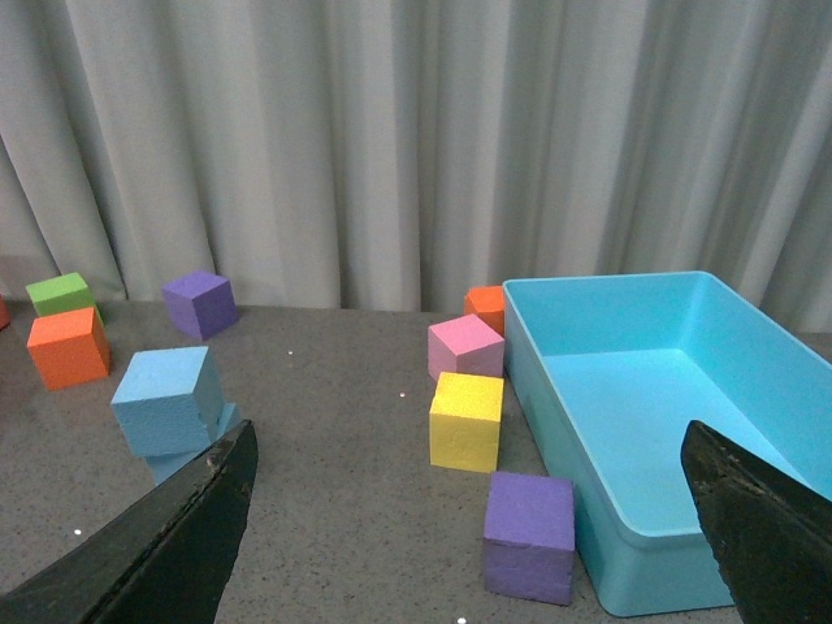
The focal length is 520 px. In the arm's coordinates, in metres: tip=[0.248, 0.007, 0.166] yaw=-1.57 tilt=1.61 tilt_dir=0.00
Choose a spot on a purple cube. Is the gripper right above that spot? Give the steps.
Purple cube: pixel (529, 514)
Where the gripper would land: below the picture
Error right in the picture ≈ 0.062 m
Error up in the picture ≈ 0.170 m
Picture right, in the arm's axes = (cos(yaw), sin(yaw)) = (cos(-1.57), sin(-1.57)) = (0.001, -1.000)
Picture up, in the arm's axes = (-sin(yaw), cos(yaw)) = (1.000, 0.001)
Move = error right × picture right + error up × picture up = 0.062 × (0.001, -1.000) + 0.170 × (1.000, 0.001) = (0.170, -0.062) m
Target = tip + move = (0.248, 0.007) + (0.170, -0.062) = (0.418, -0.055) m
Distance to move = √(0.170² + (-0.062)²) = 0.181 m
Lined up (within 0.02 m)? 0.181 ≥ 0.02, so no
